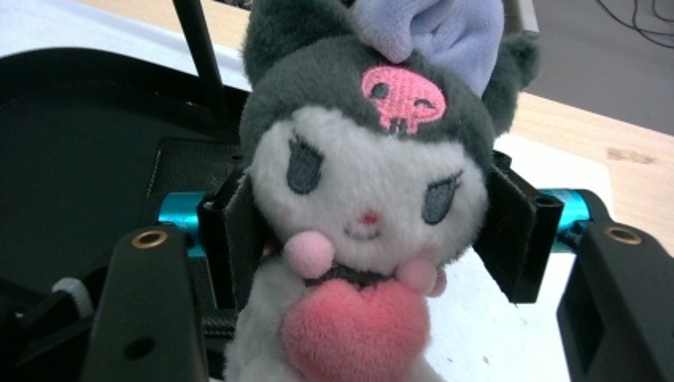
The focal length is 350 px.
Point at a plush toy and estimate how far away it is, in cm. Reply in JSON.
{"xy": [371, 131], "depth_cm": 8.1}
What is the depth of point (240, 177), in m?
0.088
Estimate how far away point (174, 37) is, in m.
0.271
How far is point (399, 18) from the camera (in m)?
0.082
